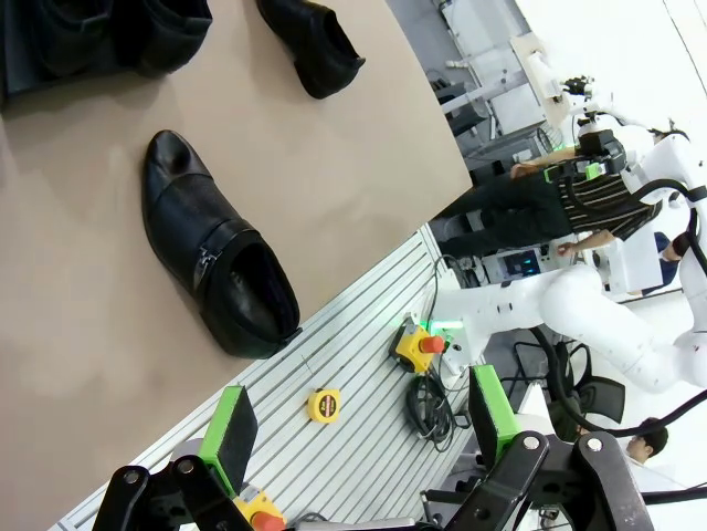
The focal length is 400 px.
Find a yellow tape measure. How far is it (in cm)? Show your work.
Location: (323, 406)
Endpoints: (323, 388), (323, 423)
Size in pixels = 423 − 388 = 35 px
Real size ≈ 6.1 cm
Depth = focal length × real size ÷ size in pixels = 400 × 6.1 ÷ 35 = 69.7 cm
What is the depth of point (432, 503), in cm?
71.0
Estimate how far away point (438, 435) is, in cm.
86.1
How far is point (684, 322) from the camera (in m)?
2.806
